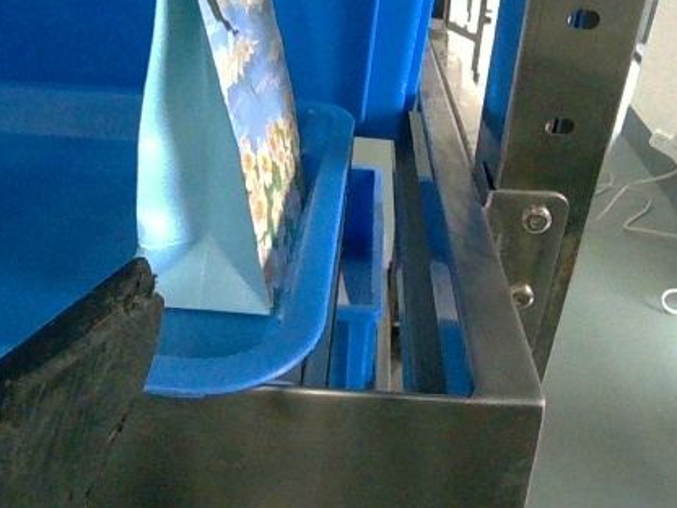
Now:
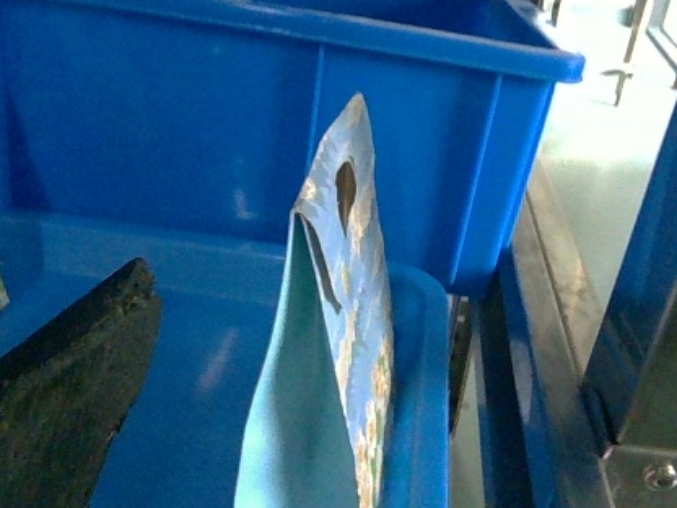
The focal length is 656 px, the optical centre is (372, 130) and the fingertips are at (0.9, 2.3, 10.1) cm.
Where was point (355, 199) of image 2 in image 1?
out of view
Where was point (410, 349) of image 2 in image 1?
[318, 155]
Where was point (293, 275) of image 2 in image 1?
out of view
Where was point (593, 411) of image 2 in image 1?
[479, 179]
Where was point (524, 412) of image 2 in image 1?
[420, 177]
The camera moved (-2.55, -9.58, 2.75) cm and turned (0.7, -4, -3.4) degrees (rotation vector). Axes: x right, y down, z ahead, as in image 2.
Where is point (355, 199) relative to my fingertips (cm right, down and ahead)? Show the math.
Match in image 1: out of view, so can't triangulate
Depth ≈ 26.2 cm
Right of the camera = (x - centre x) * depth / focal length = (355 - 372) * 26.2 / 656 = -0.7 cm
Down from the camera = (y - centre y) * depth / focal length = (199 - 130) * 26.2 / 656 = 2.8 cm
Offset = (right, down, depth) - fingertips = (-0.7, 2.8, 26.2) - (0.9, 2.3, 10.1) = (-1.6, 0.5, 16.1) cm
Is that point where the fingertips would close? no
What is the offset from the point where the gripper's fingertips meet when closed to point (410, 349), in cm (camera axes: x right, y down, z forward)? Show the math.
Match in image 1: (318, 155)
Lens distortion: small
Without the rotation = (318, 155) rotated by (-0.7, 4, 3.4) degrees = (362, 161)
Shift in y = 161 - 349 = -188 px
Pixels from centre = 161 - 130 = 31 px
Depth = (focal length * move down - pixels from centre * move ahead) / shift = (656 * (-9.58) - 31 * 2.75) / (-188) = (-6284.48 - 85.25) / (-188) = -6369.73 / (-188) = 33.9 cm
Right of the camera = (x - centre x) * depth / focal length = (410 - 372) * 33.9 / 656 = 2.0 cm
Down from the camera = (y - centre y) * depth / focal length = (349 - 130) * 33.9 / 656 = 11.3 cm
Offset = (right, down, depth) - fingertips = (2.0, 11.3, 33.9) - (0.9, 2.3, 10.1) = (1.1, 9.0, 23.8) cm
Is that point where the fingertips would close? no
